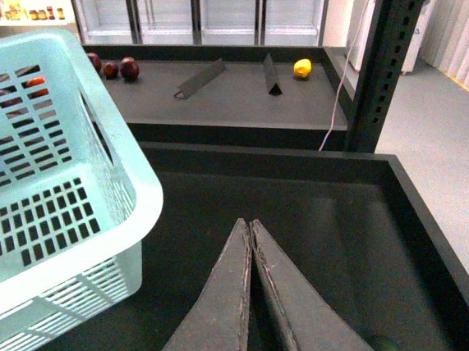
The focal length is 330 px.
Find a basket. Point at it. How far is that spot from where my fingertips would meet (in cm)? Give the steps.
Where the fingertips would meet: pixel (247, 231), depth ≈ 10.0 cm
Basket: pixel (59, 205), depth ≈ 44.5 cm
Ahead = object depth − fingertip depth = 44.5 − 10.0 = 34.5 cm
Right of the fingertips ≈ -22.9 cm
Down from the fingertips ≈ 4.3 cm
Distance = √(ahead² + right² + down²) = √(34.5² + (-22.9)² + 4.3²) = 41.6 cm
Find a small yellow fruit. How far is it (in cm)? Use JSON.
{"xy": [304, 66], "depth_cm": 130.1}
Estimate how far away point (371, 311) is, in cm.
50.6
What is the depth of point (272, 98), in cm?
115.7
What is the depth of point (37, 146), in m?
0.430
